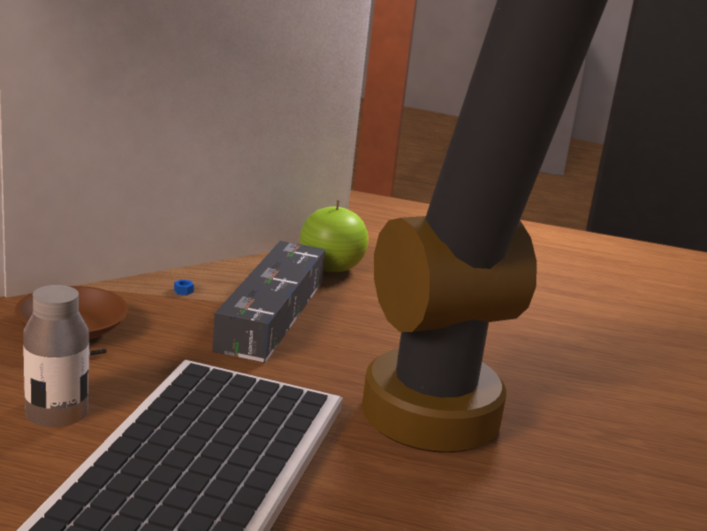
- far object the box seen at (268,302) vs pixel (262,437): the box seen at (268,302)
- the bottle seen at (56,358) depth estimate: 26.7 in
- d(pixel (295,223), the bottle seen at (56,358)): 16.1 in
- depth of pixel (15,214): 33.6 in
- pixel (324,453) z distance from camera: 27.7 in
